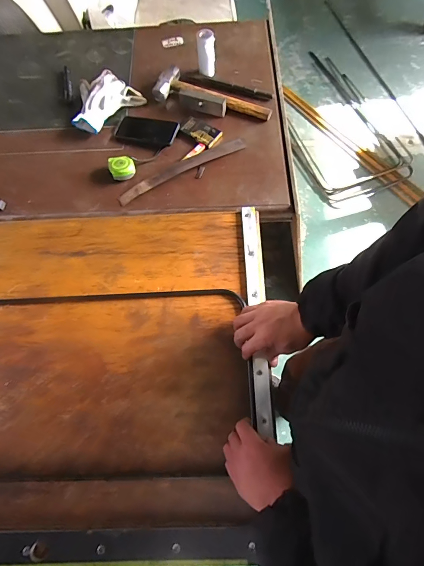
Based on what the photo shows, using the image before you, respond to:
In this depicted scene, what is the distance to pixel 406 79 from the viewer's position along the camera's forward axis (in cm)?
184.3

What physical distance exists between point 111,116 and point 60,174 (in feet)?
0.695

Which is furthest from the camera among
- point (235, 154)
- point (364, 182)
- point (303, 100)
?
point (303, 100)

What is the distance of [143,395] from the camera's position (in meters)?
0.603

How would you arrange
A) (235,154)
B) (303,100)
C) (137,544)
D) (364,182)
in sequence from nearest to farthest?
1. (137,544)
2. (235,154)
3. (364,182)
4. (303,100)

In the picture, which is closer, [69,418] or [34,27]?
[69,418]

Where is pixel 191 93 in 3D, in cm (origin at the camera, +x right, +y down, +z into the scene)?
(-5.2, -49.2, 83.8)

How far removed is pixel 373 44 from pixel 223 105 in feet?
5.905

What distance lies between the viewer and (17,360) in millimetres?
632

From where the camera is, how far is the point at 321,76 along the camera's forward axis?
6.291 ft

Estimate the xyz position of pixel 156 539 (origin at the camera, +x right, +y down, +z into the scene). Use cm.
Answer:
(-8.8, 40.9, 51.3)

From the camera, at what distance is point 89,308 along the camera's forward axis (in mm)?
663

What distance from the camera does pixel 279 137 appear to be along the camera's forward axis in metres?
0.801

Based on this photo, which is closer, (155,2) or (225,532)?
(225,532)

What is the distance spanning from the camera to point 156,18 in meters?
1.670

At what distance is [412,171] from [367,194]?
26.0 cm

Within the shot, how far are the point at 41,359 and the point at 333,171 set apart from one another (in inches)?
62.30

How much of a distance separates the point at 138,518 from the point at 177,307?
0.364 metres

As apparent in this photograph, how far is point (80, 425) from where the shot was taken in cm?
58.6

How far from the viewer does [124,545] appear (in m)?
0.510

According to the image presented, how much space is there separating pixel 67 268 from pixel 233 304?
0.368 meters

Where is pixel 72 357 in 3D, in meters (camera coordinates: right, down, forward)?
(-0.273, 0.146, 0.630)

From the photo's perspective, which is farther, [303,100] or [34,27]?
[303,100]
